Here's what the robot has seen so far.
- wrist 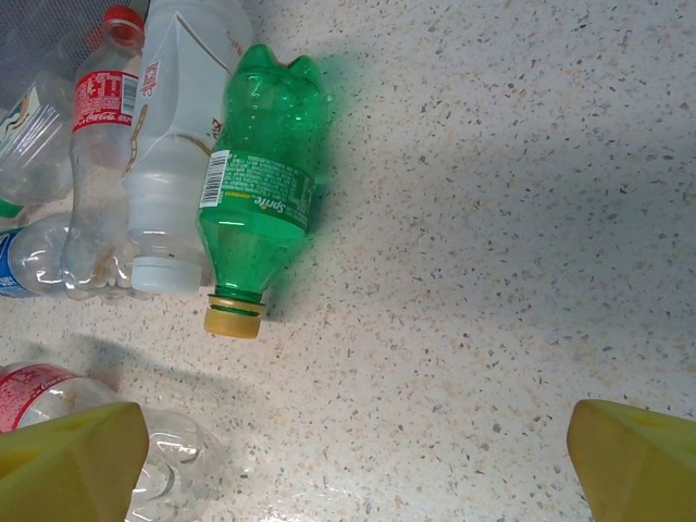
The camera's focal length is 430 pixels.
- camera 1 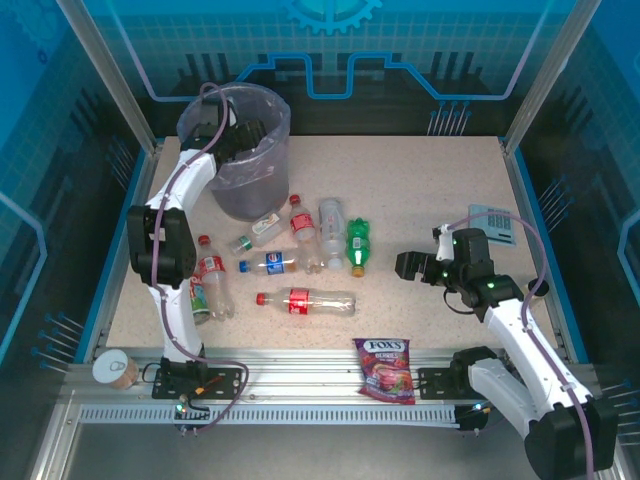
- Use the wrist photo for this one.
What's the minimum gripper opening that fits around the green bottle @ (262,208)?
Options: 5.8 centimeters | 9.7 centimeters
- 5.8 centimeters
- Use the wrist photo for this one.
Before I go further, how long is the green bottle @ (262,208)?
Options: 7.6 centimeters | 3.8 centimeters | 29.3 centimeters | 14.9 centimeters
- 14.9 centimeters
